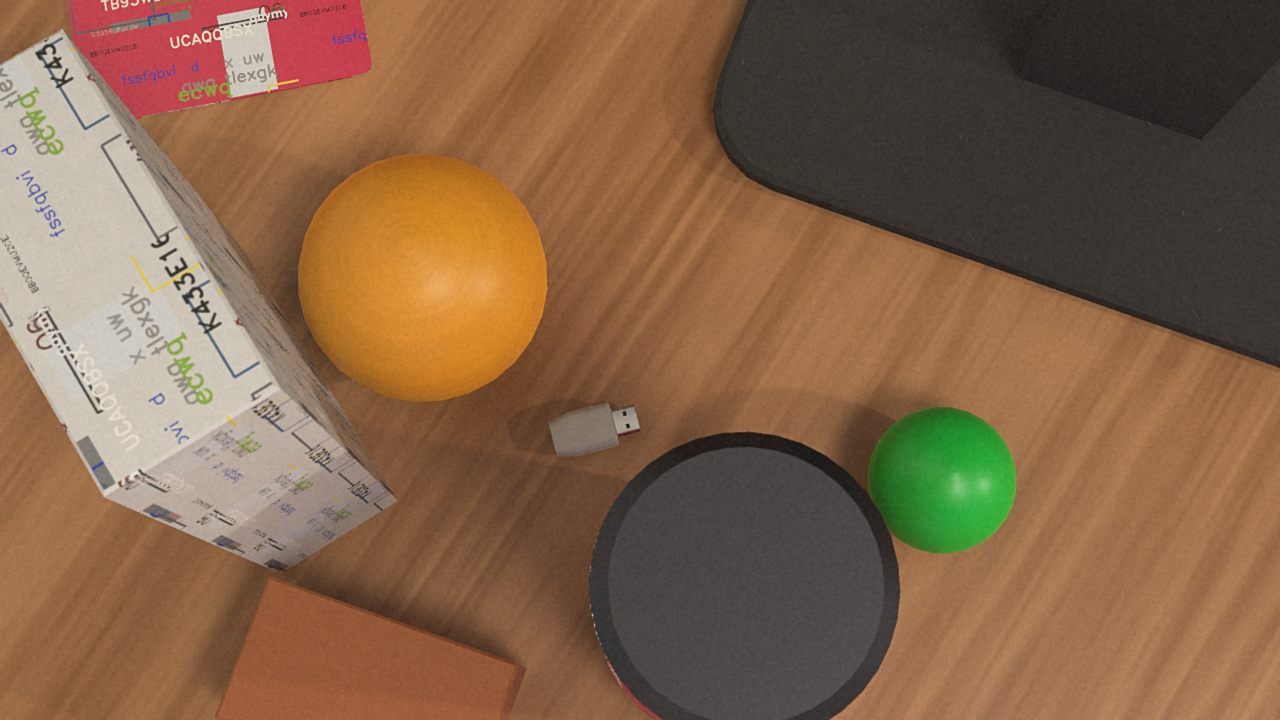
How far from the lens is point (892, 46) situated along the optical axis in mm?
510

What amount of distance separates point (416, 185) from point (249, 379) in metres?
0.129

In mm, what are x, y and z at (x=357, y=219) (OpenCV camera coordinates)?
(-72, -36, 443)

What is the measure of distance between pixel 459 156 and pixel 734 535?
18.9 centimetres

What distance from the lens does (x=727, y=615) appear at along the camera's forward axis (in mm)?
364

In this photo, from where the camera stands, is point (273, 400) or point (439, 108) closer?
point (273, 400)

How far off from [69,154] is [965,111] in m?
0.267

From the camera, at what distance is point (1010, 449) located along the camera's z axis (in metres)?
0.495

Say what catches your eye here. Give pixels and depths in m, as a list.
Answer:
- can (744, 583): 0.366 m
- ball (942, 479): 0.454 m

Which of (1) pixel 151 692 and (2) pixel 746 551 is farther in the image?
(1) pixel 151 692

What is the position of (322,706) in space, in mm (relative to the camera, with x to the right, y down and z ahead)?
(-81, 89, 446)

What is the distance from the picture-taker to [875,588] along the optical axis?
0.366m

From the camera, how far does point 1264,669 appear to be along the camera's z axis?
1.584ft

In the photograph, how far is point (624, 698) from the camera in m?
0.481

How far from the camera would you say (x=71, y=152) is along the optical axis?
337 mm

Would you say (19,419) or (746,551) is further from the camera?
(19,419)

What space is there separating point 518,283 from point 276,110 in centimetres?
11.3

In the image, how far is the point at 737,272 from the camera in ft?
1.659
